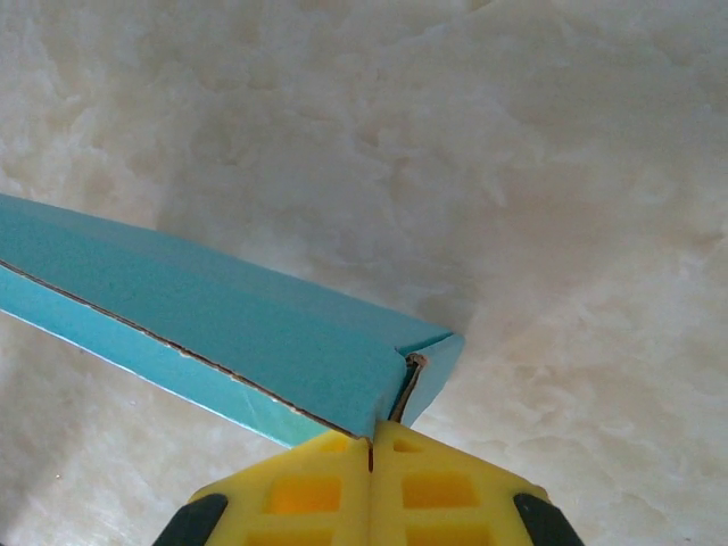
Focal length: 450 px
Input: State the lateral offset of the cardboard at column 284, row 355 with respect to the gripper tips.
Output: left by 1.8 centimetres
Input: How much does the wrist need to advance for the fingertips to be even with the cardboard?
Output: 1.4 centimetres
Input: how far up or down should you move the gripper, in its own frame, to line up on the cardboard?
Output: up by 1.4 centimetres
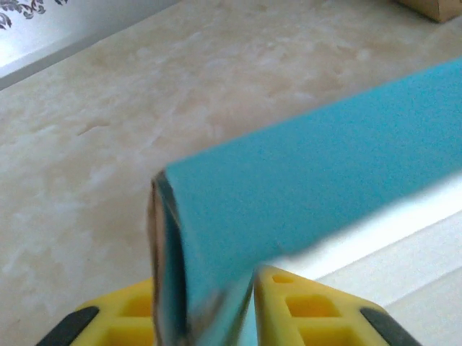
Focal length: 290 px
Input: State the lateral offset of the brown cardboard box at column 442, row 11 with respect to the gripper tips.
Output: right by 20.1 centimetres
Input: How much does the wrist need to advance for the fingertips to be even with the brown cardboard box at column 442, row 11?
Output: 24.0 centimetres
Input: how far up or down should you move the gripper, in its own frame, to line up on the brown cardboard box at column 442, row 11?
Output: up by 9.5 centimetres
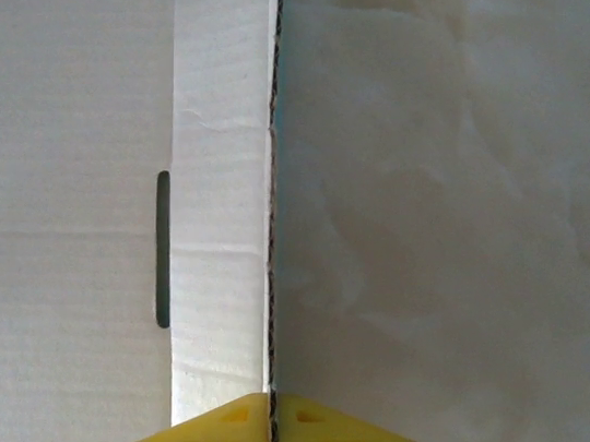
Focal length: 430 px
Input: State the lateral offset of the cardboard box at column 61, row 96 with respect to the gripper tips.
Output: left by 5.5 centimetres
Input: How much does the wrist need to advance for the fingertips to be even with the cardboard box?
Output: 5.1 centimetres
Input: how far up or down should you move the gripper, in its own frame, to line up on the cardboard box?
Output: up by 6.1 centimetres
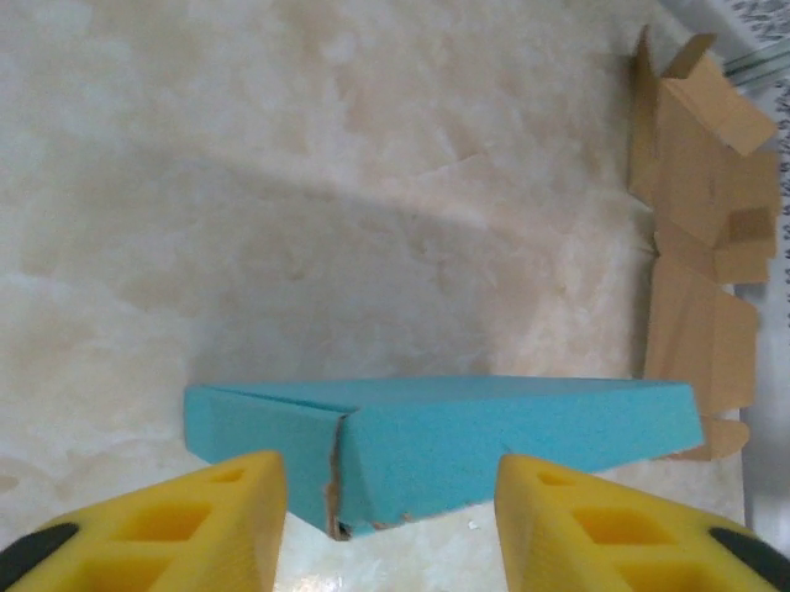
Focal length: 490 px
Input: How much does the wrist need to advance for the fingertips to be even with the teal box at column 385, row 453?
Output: 2.3 centimetres
